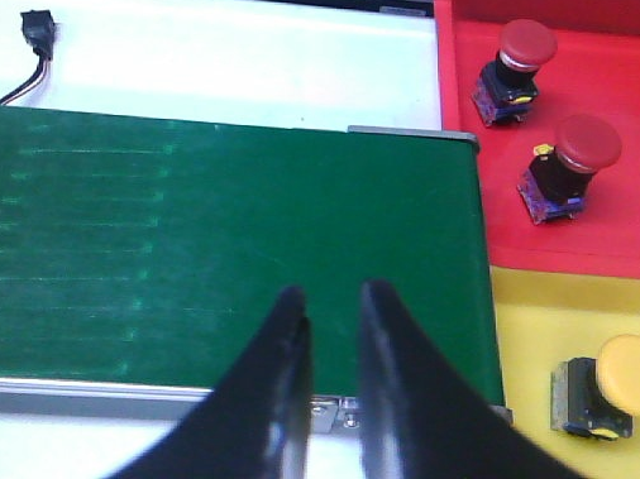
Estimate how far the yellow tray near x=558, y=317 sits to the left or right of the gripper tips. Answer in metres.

0.134 to the right

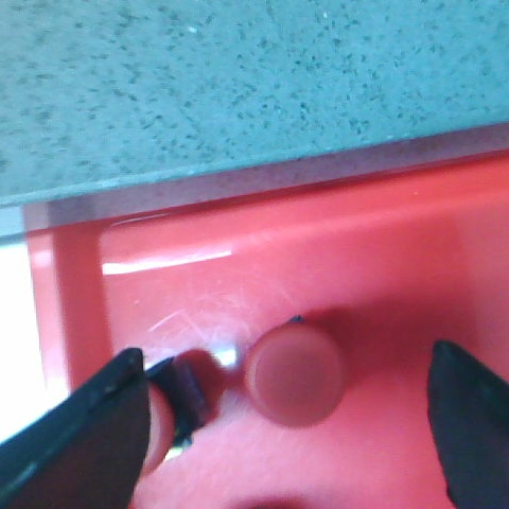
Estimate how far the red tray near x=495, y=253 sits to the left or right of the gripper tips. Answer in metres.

0.102 to the right

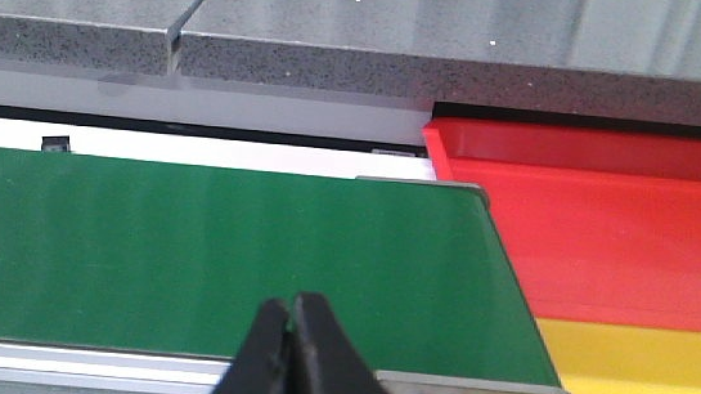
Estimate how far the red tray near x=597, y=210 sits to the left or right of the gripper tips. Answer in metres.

0.235 to the right

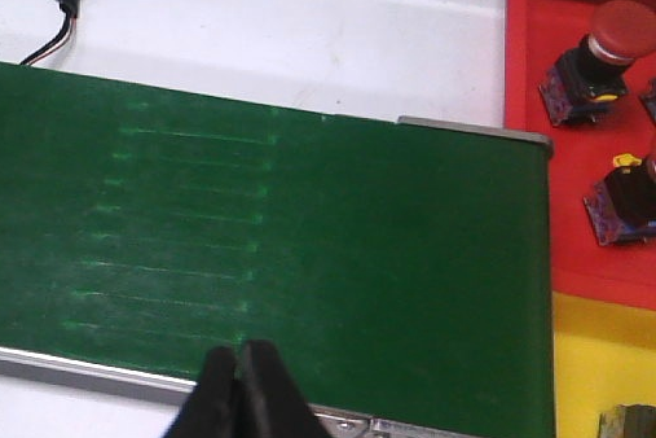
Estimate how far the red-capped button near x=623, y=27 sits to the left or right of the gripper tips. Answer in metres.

0.200 to the right

